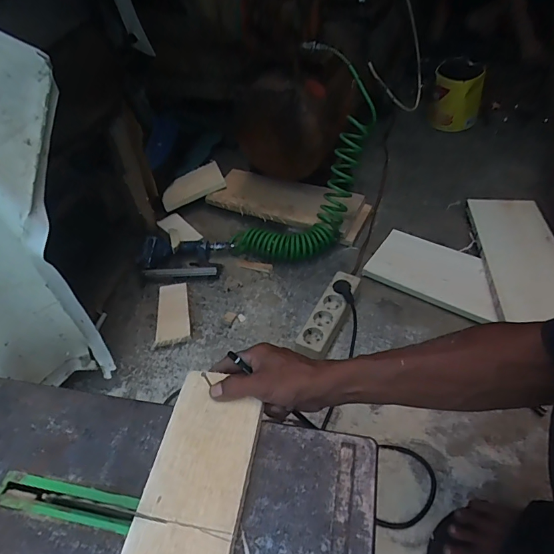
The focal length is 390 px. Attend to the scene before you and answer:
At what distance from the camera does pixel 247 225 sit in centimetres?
100.4

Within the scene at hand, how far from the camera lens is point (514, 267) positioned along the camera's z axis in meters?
0.773

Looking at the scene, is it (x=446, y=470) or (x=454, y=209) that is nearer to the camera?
(x=446, y=470)

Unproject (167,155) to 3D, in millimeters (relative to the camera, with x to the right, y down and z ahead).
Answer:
(-326, -359, 1167)

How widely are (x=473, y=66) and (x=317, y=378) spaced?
3.120 ft

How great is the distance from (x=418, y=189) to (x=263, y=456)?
81.8 centimetres

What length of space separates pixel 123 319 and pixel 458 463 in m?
0.686

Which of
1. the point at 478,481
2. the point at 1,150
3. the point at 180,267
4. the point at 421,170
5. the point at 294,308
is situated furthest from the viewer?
the point at 421,170

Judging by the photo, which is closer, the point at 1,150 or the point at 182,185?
the point at 1,150

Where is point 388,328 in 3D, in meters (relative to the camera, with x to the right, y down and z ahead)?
(0.215, 0.098, 0.758)

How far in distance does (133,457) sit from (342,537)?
0.227m

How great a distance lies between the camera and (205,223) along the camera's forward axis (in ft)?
3.420

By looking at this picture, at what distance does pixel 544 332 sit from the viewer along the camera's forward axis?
37.5cm

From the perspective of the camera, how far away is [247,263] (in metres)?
0.920

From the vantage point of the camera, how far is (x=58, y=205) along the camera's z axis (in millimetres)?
918

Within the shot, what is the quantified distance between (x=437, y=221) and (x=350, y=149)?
273 mm

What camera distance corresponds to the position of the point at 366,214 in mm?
950

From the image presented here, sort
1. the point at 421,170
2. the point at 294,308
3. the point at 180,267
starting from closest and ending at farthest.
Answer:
the point at 294,308 → the point at 180,267 → the point at 421,170

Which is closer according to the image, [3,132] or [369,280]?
[3,132]

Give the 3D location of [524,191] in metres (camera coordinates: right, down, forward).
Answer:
(0.564, -0.193, 0.894)

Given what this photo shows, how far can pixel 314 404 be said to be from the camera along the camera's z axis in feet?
1.400

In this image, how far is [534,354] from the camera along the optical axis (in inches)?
14.88

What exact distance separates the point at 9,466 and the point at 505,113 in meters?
1.307
